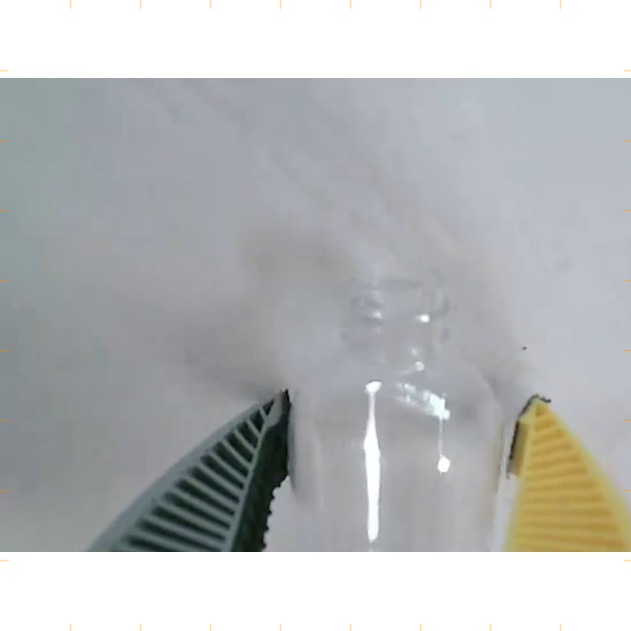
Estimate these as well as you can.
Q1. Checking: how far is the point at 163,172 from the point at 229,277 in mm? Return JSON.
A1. {"answer_mm": 25}

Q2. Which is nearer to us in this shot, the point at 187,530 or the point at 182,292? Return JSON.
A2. {"answer": "point at 187,530"}

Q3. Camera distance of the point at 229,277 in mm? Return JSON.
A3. {"answer_mm": 117}

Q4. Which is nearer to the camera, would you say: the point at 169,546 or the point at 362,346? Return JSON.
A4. {"answer": "point at 169,546"}

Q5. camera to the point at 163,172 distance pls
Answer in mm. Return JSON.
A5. {"answer_mm": 111}

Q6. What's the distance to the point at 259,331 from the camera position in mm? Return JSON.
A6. {"answer_mm": 121}

